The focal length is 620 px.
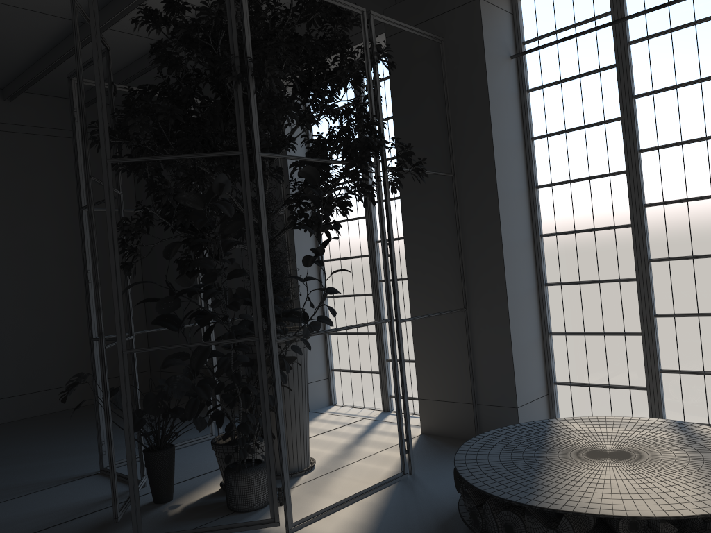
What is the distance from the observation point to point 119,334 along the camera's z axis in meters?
3.51

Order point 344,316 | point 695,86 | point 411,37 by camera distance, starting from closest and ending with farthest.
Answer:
1. point 695,86
2. point 411,37
3. point 344,316

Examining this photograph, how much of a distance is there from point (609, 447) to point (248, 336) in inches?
93.5

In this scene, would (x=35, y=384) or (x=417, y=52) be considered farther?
(x=35, y=384)

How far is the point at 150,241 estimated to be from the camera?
29.9 ft

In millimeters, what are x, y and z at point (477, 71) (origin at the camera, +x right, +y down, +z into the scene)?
(988, -1579, 4992)

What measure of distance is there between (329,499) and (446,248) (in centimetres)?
228

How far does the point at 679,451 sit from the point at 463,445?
1.18m

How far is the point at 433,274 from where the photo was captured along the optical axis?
5.39m

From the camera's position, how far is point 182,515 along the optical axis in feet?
13.3

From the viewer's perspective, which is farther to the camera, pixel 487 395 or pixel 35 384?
pixel 35 384

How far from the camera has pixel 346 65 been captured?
516cm

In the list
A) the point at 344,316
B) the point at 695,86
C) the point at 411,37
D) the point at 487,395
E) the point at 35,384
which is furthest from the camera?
the point at 35,384

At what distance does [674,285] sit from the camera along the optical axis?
4.59 m

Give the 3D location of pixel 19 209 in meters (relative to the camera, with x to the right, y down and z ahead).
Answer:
(-4.44, -0.75, 8.14)

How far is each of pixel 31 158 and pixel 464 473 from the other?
7.48 metres

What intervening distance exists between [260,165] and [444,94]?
7.23 feet

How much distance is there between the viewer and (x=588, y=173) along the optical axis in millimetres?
4989

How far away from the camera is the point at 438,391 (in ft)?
17.8

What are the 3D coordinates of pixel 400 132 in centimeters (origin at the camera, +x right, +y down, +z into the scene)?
(40, -121, 556)

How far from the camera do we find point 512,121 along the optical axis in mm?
5182

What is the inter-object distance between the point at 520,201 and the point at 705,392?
6.55 ft

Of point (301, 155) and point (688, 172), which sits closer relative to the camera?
point (688, 172)
